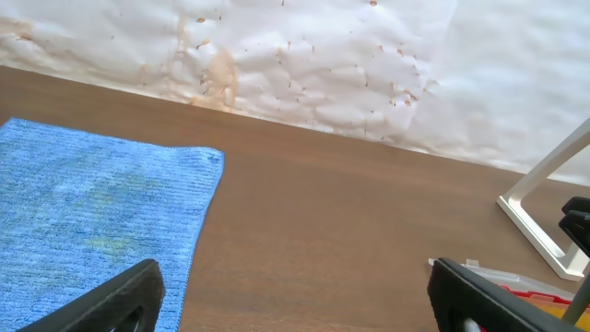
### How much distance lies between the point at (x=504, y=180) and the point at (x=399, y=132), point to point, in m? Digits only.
0.236

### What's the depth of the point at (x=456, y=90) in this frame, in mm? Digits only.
589

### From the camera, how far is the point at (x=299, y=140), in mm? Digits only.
567

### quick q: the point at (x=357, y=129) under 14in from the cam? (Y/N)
N

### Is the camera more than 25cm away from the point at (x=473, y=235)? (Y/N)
Y

